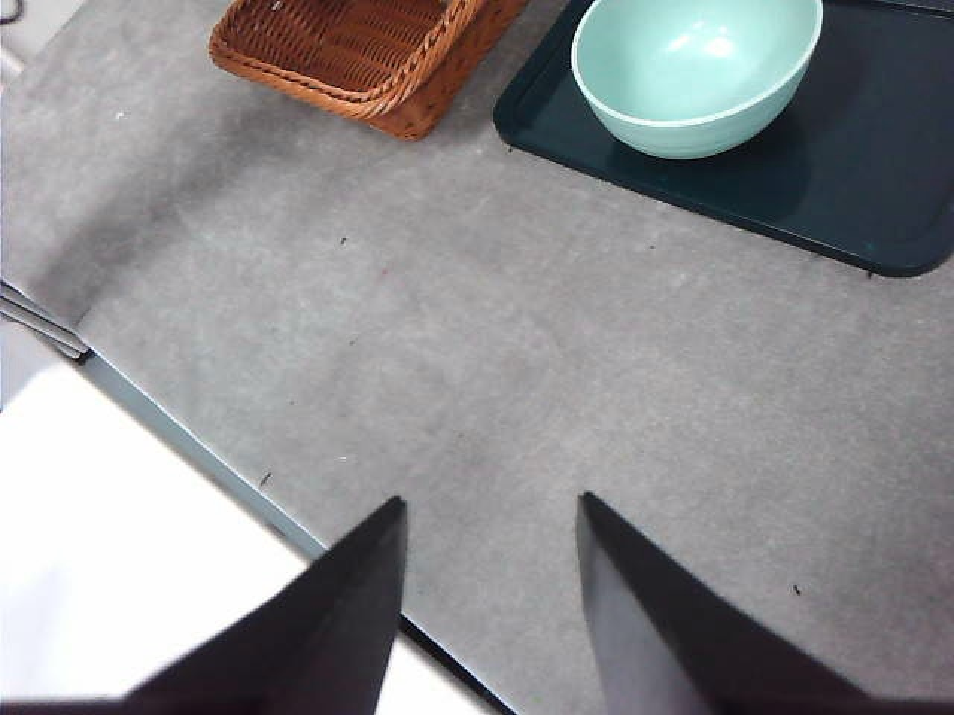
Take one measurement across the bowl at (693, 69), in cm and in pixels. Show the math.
Actual size ≈ 10.5 cm
Edge pixels: (576, 80), (801, 80)
Size in pixels = 801 − 576 = 225 px
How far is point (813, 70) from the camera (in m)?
0.37
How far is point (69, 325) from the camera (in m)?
0.49
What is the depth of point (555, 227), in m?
0.39
